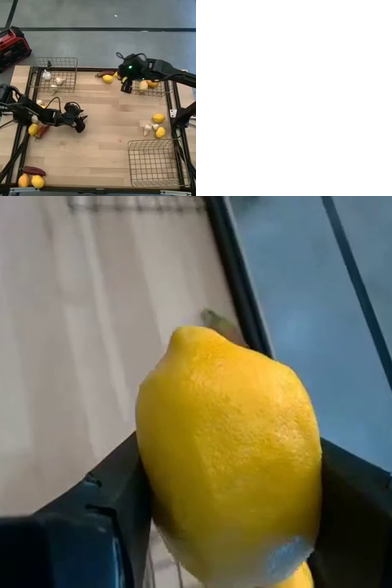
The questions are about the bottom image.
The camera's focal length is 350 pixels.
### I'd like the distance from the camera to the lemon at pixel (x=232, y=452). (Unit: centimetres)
Roughly 7.8 centimetres from the viewpoint.

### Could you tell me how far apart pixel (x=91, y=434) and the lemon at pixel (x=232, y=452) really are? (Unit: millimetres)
I'd say 279 millimetres.

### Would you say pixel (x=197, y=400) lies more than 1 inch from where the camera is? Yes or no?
yes

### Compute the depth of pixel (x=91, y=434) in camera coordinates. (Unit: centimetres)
Looks like 33.4 centimetres.

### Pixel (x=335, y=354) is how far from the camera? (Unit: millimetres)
It's 1627 millimetres away.

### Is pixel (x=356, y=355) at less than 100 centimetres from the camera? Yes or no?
no

